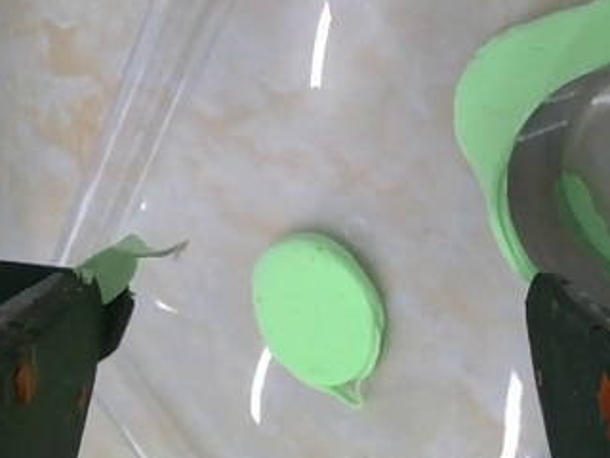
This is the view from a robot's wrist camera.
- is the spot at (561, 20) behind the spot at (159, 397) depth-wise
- no
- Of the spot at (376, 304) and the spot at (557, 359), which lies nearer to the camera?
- the spot at (557, 359)
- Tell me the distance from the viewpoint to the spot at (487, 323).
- 288mm
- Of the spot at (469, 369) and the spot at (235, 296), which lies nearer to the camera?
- the spot at (469, 369)
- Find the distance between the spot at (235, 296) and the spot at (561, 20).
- 198mm
